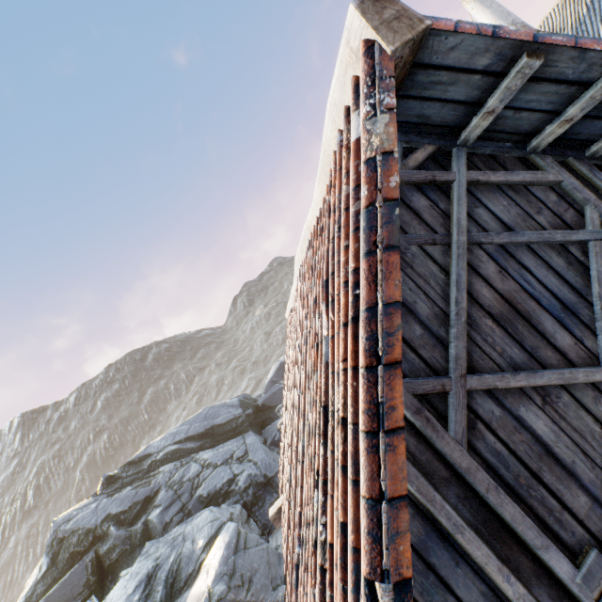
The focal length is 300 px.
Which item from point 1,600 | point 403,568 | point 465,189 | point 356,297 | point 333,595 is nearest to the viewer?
point 403,568

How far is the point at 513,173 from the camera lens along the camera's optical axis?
2.08m

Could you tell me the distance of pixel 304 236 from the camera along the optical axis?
3725 millimetres

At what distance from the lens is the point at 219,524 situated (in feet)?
34.7

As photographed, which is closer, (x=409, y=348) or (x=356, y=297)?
(x=356, y=297)

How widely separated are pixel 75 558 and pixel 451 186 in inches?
866

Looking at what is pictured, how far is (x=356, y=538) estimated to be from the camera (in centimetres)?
111

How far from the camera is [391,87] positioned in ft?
4.40

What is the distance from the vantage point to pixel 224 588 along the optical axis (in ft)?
25.6

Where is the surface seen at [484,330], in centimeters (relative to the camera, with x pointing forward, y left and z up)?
(183, -112, -18)

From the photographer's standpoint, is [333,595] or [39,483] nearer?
[333,595]

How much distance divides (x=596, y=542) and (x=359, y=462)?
1561mm

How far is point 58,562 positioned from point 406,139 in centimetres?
2286

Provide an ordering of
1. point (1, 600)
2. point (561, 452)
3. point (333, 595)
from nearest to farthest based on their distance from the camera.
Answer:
point (333, 595) → point (561, 452) → point (1, 600)

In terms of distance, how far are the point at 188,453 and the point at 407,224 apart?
2067 centimetres

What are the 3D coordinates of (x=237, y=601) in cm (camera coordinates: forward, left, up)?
(775, 163, -774)

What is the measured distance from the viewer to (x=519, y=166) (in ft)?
7.03

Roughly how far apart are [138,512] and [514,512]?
18.9 metres

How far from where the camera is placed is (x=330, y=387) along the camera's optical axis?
1.78 metres

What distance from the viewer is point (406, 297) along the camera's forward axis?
1.83 metres

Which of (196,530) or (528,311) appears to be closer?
(528,311)

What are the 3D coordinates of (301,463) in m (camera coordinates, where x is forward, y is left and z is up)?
(2.99, 0.00, -1.61)

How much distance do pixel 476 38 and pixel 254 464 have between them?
55.4 ft
